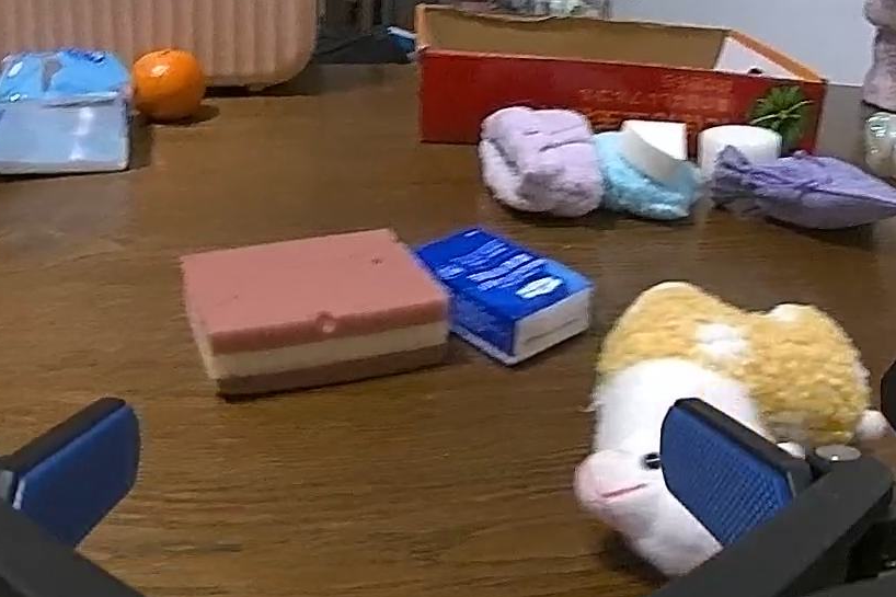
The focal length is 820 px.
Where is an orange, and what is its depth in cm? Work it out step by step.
Position in the image: (165, 78)
Edge pixels: (169, 49), (169, 121)
Span in pixels = 121 - 49 = 72 px
True span ~ 5.7 cm
Distance = focal length * true span / span in pixels = 820 * 5.7 / 72 = 64.9 cm
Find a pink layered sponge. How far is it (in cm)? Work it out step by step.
Position in the image: (282, 316)
Edge pixels: (193, 328), (445, 293)
Span in pixels = sqrt((445 - 193)**2 + (328 - 293)**2) = 254 px
True span ~ 10.1 cm
Distance = focal length * true span / span in pixels = 820 * 10.1 / 254 = 32.6 cm
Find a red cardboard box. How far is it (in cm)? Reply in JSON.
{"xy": [616, 73], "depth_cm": 58.5}
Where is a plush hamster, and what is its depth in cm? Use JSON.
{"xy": [780, 370], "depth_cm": 25.6}
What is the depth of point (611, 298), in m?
0.398
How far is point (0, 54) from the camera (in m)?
0.655
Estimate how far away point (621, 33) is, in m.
0.797
